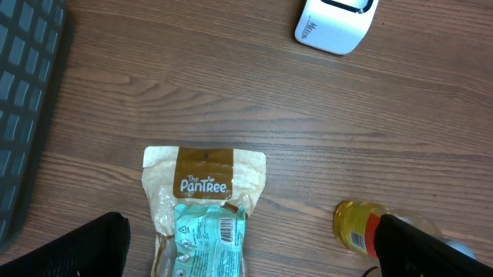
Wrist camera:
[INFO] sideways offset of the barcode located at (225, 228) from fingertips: 2.3 centimeters to the left.
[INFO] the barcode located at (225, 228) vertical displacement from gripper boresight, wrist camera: 13.2 centimeters down.
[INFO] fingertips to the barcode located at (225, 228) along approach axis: 12.9 centimeters.
